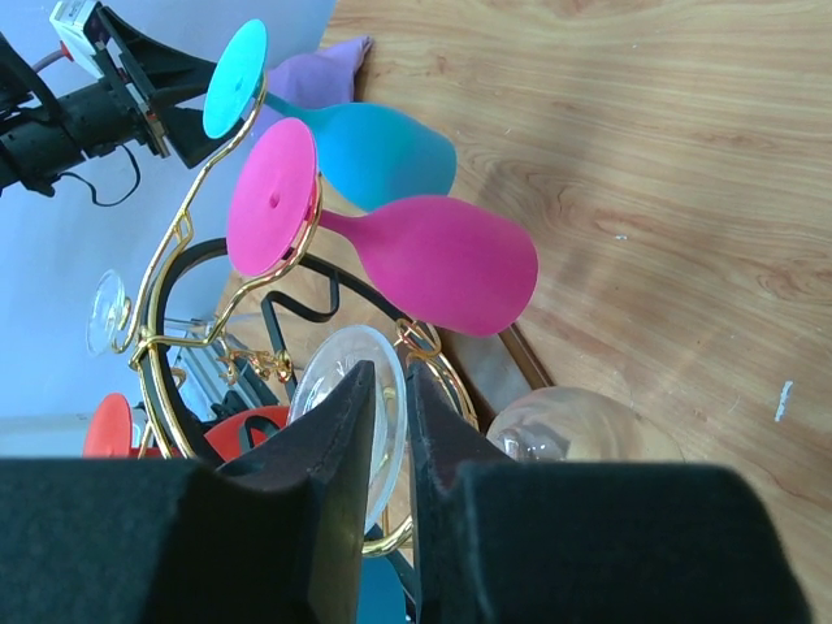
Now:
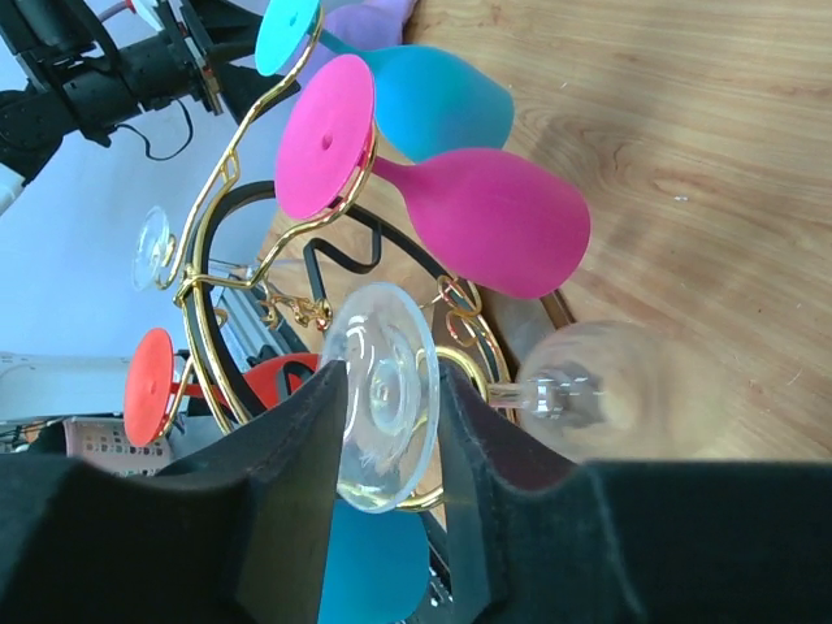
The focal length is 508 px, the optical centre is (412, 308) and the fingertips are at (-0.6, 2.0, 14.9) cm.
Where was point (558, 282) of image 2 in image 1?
[512, 319]
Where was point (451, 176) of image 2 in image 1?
[400, 224]
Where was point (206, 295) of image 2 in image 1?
[162, 356]
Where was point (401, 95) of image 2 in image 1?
[347, 150]
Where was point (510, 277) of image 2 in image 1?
[465, 316]
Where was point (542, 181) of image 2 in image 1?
[489, 224]
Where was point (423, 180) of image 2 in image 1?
[372, 229]
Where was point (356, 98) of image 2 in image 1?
[300, 159]
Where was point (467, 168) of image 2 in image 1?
[415, 216]
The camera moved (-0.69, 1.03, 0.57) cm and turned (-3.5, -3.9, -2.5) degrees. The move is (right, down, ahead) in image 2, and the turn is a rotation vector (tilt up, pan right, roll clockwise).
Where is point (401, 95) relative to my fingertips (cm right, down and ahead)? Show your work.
Match in image 1: (347, 150)
Lens distortion: small
With the camera's turn undone = (347, 150) rotated by (3.5, 3.9, 2.5) degrees = (389, 114)
Parallax in y = 114 − 95 = 19 px
Pixels from centre = 114 − 308 = -194 px
Depth = (focal length × move down − pixels from centre × move ahead) / parallax = (508 × 1.03 − (-194) × 0.57) / 19 = (523.24 − (-110.58)) / 19 = 633.82 / 19 = 33.4 cm
Right of the camera = (x − centre x) × depth / focal length = (401 − 412) × 33.4 / 508 = -0.7 cm
Down from the camera = (y − centre y) × depth / focal length = (95 − 308) × 33.4 / 508 = -14.0 cm
Offset = (right, down, depth) − fingertips = (-0.7, -14.0, 33.4) − (-0.6, 2.0, 14.9) = (-0.1, -16.0, 18.5) cm
Between the fingers? no
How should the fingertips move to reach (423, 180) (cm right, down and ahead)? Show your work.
Match in image 1: (372, 229)
Lens distortion: small, but the parallax is too slight for a reliable depth
Estimated depth ≈ 25.5 cm
Right of the camera = (x − centre x) × depth / focal length = (423 − 412) × 25.5 / 508 = 0.6 cm
Down from the camera = (y − centre y) × depth / focal length = (180 − 308) × 25.5 / 508 = -6.4 cm
Offset = (right, down, depth) − fingertips = (0.6, -6.4, 25.5) − (-0.6, 2.0, 14.9) = (1.2, -8.4, 10.6) cm
Between the fingers? no
